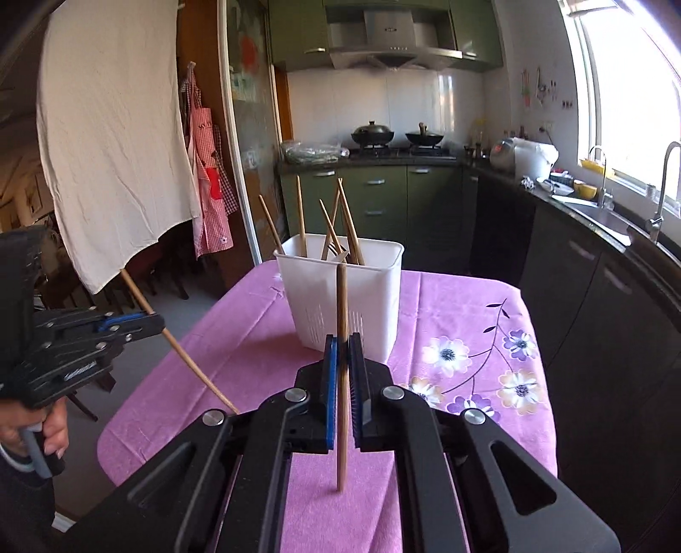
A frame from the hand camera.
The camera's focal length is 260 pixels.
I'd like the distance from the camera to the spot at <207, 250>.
Approx. 126.7 cm
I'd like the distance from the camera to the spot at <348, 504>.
Approx. 18.9 cm
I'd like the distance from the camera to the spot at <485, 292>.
Approx. 45.2 cm
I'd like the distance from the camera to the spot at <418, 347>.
Approx. 36.2 cm
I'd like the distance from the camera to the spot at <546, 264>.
Approx. 77.9 cm
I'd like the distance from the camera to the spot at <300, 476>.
Approx. 21.9 cm
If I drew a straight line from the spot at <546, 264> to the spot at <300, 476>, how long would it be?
Approx. 104.9 cm
